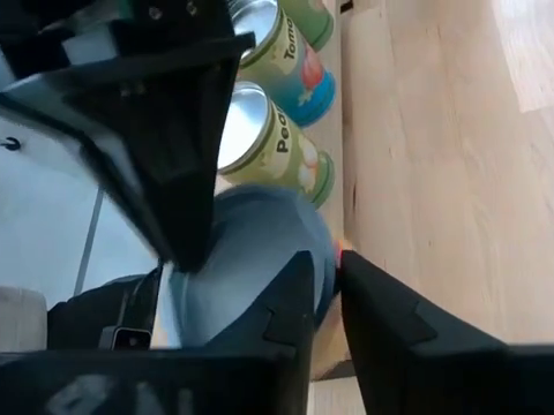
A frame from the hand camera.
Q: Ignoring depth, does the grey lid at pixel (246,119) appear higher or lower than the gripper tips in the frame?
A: higher
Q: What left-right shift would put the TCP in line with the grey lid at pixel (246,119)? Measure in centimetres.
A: left by 4 centimetres
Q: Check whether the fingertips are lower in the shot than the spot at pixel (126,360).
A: no
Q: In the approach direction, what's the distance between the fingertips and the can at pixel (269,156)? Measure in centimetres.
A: approximately 15 centimetres
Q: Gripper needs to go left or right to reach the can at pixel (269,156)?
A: left
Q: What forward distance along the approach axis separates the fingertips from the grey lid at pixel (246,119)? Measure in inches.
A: approximately 6 inches
